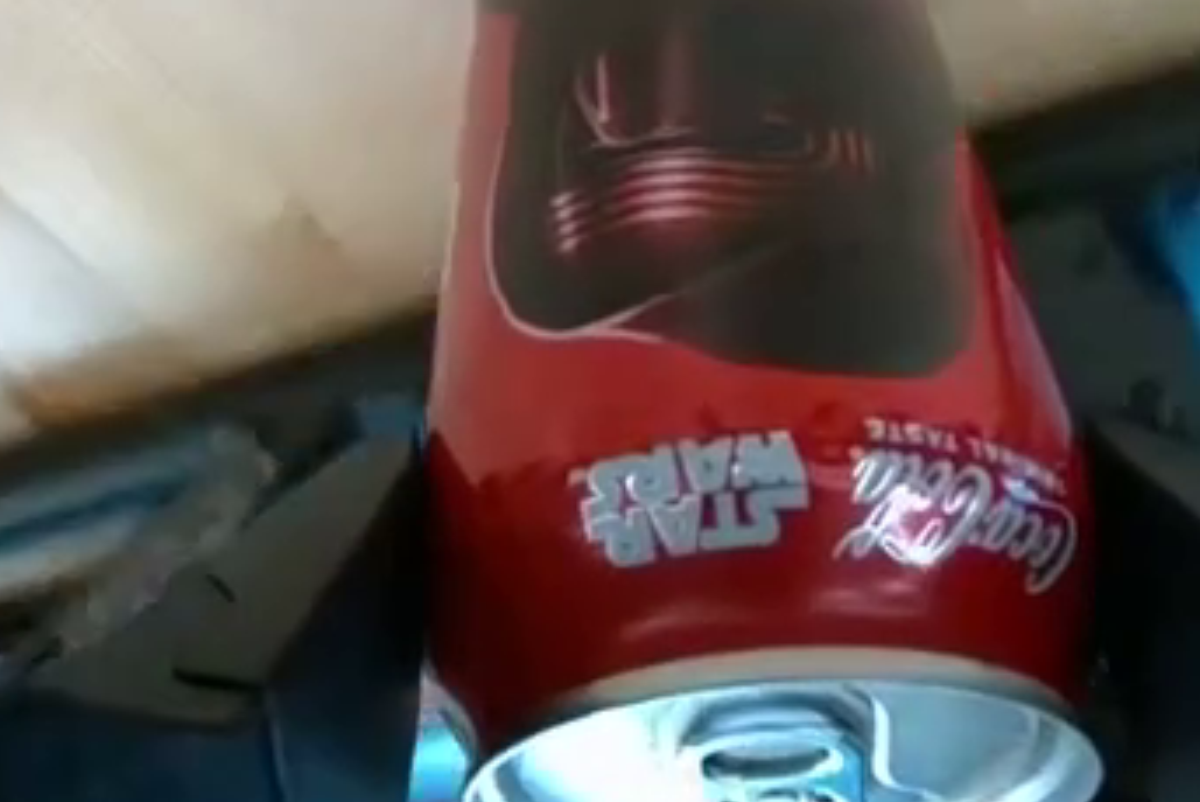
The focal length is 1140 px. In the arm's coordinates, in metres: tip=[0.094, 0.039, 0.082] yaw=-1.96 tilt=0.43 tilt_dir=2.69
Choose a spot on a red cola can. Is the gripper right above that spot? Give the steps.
Red cola can: at (732, 344)
Going straight down, the gripper lands at: (754, 501)
Error right in the picture ≈ -0.004 m
Error up in the picture ≈ 0.031 m
Picture right, in the arm's axes = (cos(yaw), sin(yaw)) = (cos(-1.96), sin(-1.96)) = (-0.379, -0.925)
Picture up, in the arm's axes = (-sin(yaw), cos(yaw)) = (0.925, -0.379)
Move = error right × picture right + error up × picture up = -0.004 × (-0.379, -0.925) + 0.031 × (0.925, -0.379) = (0.030, -0.008) m
Target = tip + move = (0.094, 0.039) + (0.030, -0.008) = (0.124, 0.031) m
Length of the move = √(0.030² + (-0.008)²) = 0.031 m
Lined up (within 0.02 m)? 0.031 ≥ 0.02, so no
